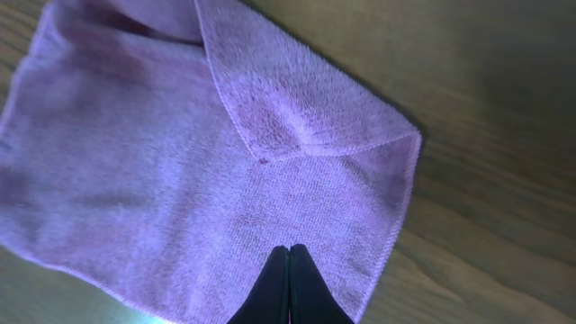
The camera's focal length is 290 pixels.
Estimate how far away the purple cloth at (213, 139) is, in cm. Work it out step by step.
True size ≈ 22.6 cm
Edges: (137, 308), (267, 20)
Size in pixels = √((267 - 137)² + (308 - 20)²) = 316 px
Depth = focal length × true size / size in pixels = 290 × 22.6 / 316 = 20.7 cm
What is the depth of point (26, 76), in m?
0.238
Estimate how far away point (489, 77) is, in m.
0.196
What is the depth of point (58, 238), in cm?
21.6
